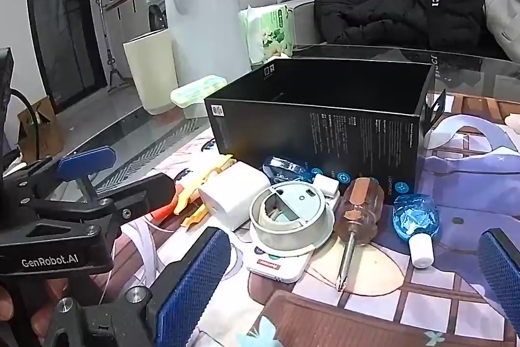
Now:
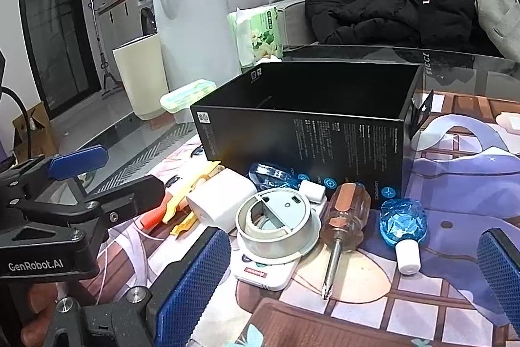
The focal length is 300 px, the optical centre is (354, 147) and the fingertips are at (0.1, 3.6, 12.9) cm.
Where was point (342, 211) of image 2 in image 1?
[357, 205]
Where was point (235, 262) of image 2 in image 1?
[247, 254]
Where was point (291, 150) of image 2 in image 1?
[306, 144]
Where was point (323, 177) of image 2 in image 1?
[338, 172]
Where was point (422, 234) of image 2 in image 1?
[435, 229]
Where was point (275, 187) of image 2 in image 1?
[289, 181]
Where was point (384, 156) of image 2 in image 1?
[399, 151]
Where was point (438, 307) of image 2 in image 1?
[451, 300]
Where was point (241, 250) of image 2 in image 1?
[254, 243]
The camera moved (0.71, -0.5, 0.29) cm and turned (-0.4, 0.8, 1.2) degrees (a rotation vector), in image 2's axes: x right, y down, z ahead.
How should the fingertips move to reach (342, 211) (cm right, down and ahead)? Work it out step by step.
In image 1: (357, 205)
Lens distortion: small
Without the rotation = (357, 205) rotated by (0.4, -0.8, -1.2) degrees = (354, 203)
Disparity in x = 354 − 342 = 12 px
Pixels from centre = 354 − 354 = 0 px
Depth = (focal length × move right − pixels from centre × move ahead) ÷ disparity = (300 × 0.71 − 0 × 0.29) ÷ 12 = (213 − 0) ÷ 12 = 213 ÷ 12 = 17.8 cm
Right of the camera = (x − centre x) × depth ÷ focal length = (342 − 354) × 17.8 ÷ 300 = -0.7 cm
Down from the camera = (y − centre y) × depth ÷ focal length = (211 − 147) × 17.8 ÷ 300 = 3.8 cm
Offset = (right, down, depth) − fingertips = (-0.7, 3.8, 17.8) − (0.1, 3.6, 12.9) = (-0.8, 0.2, 4.9) cm
Is that point where the fingertips would close? no
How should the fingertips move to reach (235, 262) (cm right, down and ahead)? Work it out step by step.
In image 1: (247, 254)
Lens distortion: too large to triangulate
Depth ≈ 17.1 cm
Right of the camera ≈ -7.6 cm
Down from the camera ≈ 7.3 cm
Offset = (right, down, depth) − fingertips = (-7.6, 7.3, 17.1) − (0.1, 3.6, 12.9) = (-7.7, 3.7, 4.2) cm
Is that point where the fingertips would close? no
